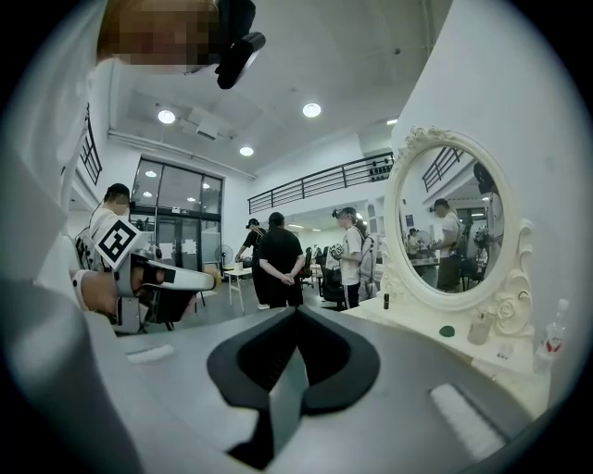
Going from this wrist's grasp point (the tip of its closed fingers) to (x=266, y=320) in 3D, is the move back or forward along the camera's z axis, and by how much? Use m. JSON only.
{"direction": "back", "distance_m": 0.028}

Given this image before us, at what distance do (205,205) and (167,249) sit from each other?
7.092 feet

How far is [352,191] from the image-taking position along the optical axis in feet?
12.549

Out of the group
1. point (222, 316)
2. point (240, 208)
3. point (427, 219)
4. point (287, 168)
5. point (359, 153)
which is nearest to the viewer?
point (427, 219)

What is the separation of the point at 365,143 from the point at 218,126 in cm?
476.6

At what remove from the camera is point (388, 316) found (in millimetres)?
488

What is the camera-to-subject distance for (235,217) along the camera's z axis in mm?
5719

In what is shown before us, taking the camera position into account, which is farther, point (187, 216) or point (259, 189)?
point (259, 189)

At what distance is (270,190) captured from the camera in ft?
18.442

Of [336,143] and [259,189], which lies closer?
[336,143]

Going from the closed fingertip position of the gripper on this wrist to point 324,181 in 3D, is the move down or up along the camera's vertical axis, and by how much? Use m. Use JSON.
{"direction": "up", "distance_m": 1.812}

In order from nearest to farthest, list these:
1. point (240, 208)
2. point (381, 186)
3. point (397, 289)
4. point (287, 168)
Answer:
point (397, 289) < point (381, 186) < point (287, 168) < point (240, 208)

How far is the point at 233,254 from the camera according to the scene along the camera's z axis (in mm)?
5322

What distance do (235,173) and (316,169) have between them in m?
3.739

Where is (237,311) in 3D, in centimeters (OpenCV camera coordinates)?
(-112.2, 143.6, 236.5)

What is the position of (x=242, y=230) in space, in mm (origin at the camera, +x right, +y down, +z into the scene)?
(-2374, -256, 5885)

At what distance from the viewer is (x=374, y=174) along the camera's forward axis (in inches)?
139.21

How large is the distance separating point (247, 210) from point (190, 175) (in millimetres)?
2846

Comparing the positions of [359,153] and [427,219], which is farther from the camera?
[359,153]

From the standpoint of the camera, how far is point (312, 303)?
2670mm

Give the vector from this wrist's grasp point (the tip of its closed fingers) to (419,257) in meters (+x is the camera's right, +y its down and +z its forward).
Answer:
(0.551, 0.045, 0.399)

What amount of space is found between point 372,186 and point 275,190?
3567 mm

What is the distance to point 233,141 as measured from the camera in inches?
168.91

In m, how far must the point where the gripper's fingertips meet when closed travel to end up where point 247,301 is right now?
3.286

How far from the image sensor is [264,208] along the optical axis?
5.775 m

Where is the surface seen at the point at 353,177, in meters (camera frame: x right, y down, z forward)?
(1.710, -1.777, 3.906)

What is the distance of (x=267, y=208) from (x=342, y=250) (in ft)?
15.488
